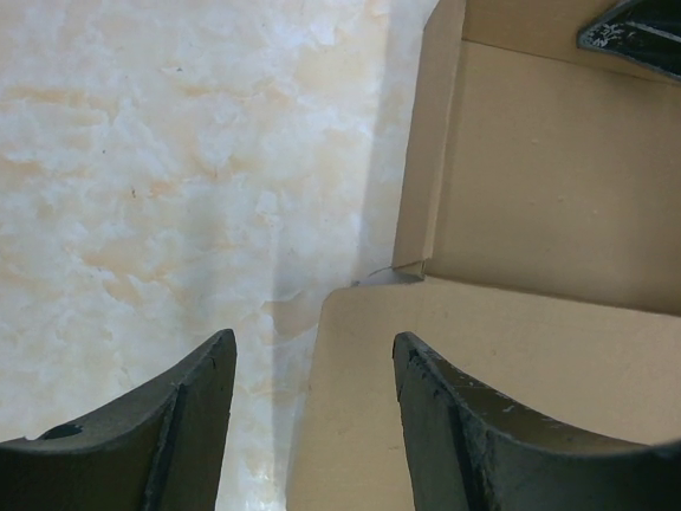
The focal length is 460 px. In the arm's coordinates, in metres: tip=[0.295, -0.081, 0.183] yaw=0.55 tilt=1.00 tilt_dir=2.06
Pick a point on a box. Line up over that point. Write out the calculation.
Box: pixel (547, 191)
Spot straight below the gripper: (298, 342)
Error right in the picture ~ 0.184 m
Error up in the picture ~ 0.111 m
Picture right, in the arm's axes = (cos(yaw), sin(yaw)) = (cos(0.55), sin(0.55)) = (0.853, 0.523)
Picture up, in the arm's axes = (-sin(yaw), cos(yaw)) = (-0.523, 0.853)
Move = error right * picture right + error up * picture up = 0.184 * (0.853, 0.523) + 0.111 * (-0.523, 0.853) = (0.099, 0.191) m
Goal = tip + move = (0.295, -0.081) + (0.099, 0.191) = (0.394, 0.110) m
Length of the move = sqrt(0.099**2 + 0.191**2) = 0.215 m
Lined up before moving (within 0.02 m)? 0.215 >= 0.02, so no
